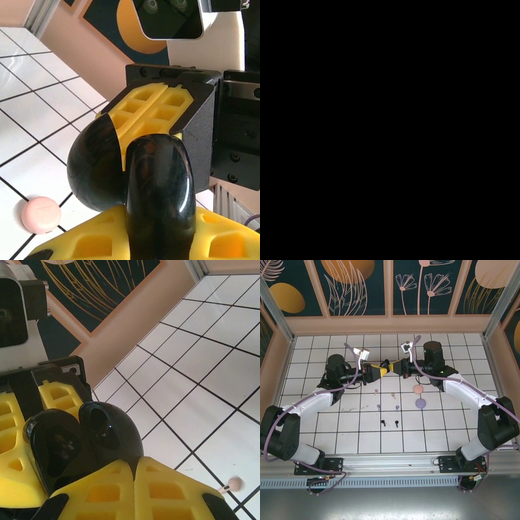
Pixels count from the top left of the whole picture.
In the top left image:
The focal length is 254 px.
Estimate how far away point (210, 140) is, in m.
0.134
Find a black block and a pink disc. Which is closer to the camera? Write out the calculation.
Black block: at (160, 205), depth ≈ 6.4 cm
Pink disc: at (41, 215), depth ≈ 32.2 cm
Comparison: 6.4 < 32.2
Answer: black block
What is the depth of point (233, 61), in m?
0.153
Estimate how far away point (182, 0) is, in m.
0.131
